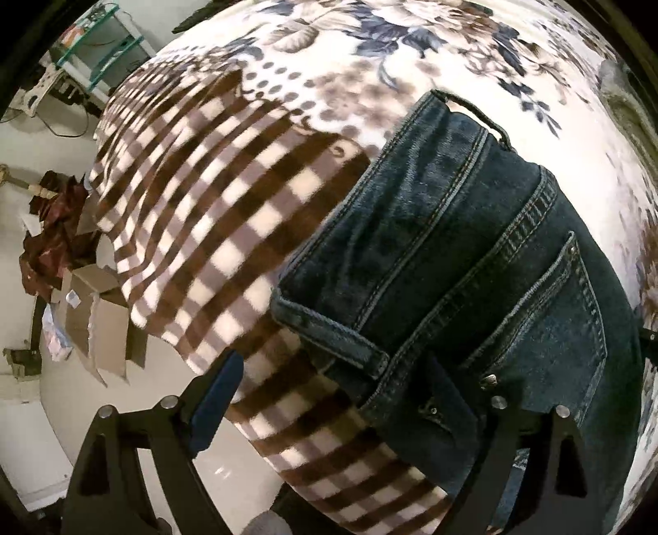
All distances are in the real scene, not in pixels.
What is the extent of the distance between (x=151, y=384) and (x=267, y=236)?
3.444 ft

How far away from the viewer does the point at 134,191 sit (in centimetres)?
17.7

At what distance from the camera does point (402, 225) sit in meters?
0.098

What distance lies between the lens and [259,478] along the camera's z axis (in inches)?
27.62

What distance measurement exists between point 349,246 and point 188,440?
0.093 metres

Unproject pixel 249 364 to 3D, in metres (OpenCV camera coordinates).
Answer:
(-0.052, 0.056, 0.146)

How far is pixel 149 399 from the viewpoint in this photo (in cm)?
76.0

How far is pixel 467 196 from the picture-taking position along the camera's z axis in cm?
9.2

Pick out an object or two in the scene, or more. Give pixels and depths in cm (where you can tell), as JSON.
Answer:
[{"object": "floral blanket", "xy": [370, 62], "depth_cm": 15.9}, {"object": "red cloth", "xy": [49, 247]}]

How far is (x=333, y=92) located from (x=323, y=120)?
3.3cm

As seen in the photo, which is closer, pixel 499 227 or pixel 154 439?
pixel 154 439

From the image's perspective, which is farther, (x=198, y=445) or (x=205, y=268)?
(x=205, y=268)

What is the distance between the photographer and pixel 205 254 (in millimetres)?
153

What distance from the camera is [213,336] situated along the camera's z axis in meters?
0.152

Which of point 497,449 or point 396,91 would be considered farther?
point 396,91

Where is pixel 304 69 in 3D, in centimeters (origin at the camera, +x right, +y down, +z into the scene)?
(-2.3, -18.0, 16.4)

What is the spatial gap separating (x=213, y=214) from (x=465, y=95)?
221 mm

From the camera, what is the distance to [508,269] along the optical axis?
93mm
